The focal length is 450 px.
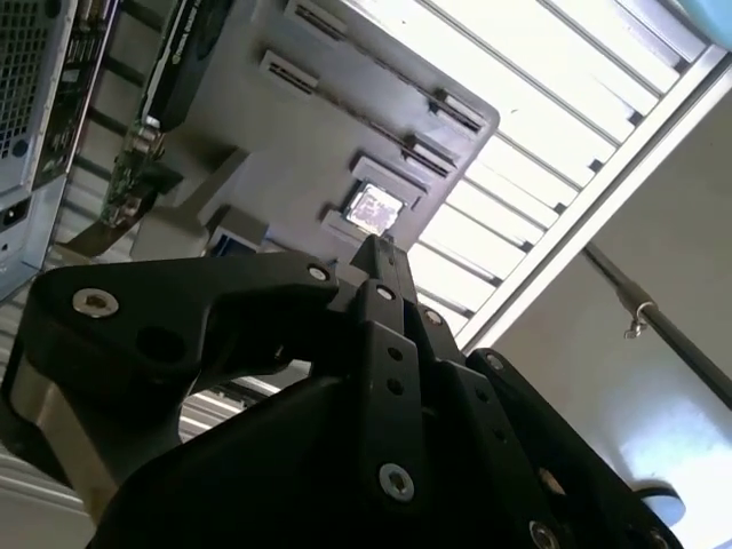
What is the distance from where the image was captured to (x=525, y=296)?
0.399 m

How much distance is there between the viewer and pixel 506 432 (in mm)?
82

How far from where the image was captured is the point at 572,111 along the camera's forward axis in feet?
1.056

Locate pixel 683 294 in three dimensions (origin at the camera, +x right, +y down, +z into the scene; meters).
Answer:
(0.954, 0.063, 1.342)

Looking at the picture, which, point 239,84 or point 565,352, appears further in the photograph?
point 565,352

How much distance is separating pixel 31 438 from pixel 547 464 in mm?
94

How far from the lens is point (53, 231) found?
0.361 meters

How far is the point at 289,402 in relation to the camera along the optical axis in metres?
0.078

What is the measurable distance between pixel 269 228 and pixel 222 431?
30.0 cm

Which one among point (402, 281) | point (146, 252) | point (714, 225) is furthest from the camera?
point (714, 225)

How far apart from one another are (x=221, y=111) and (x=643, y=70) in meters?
0.293

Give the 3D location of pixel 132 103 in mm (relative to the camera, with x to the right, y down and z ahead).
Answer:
(-165, -120, 316)

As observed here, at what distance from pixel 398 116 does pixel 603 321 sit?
1.324 metres

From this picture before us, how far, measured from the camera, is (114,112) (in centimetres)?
31.9

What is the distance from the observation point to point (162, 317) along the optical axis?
0.074 meters

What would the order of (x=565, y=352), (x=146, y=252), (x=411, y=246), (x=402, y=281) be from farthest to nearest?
(x=565, y=352) > (x=411, y=246) > (x=146, y=252) > (x=402, y=281)

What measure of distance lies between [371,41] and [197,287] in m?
0.258

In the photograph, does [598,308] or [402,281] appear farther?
[598,308]

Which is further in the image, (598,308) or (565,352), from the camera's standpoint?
(565,352)

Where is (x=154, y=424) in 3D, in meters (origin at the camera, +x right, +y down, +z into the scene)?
(-0.032, 0.023, 0.069)

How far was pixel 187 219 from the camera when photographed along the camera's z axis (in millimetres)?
219

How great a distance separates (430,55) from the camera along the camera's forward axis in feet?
0.993
